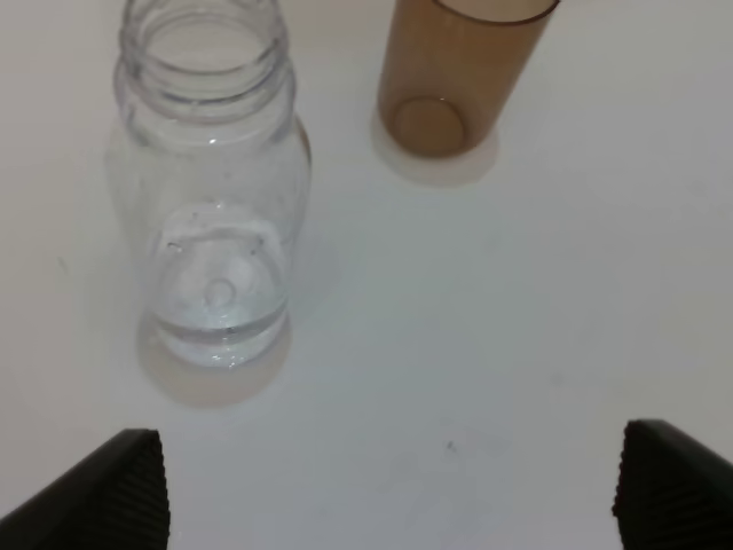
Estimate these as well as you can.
[request] In this picture, how far from the camera is the point at x=640, y=411? Use inches.
[reply] 11.6
[request] How far does the camera sit from the point at x=101, y=173? Use inches.
[reply] 12.9
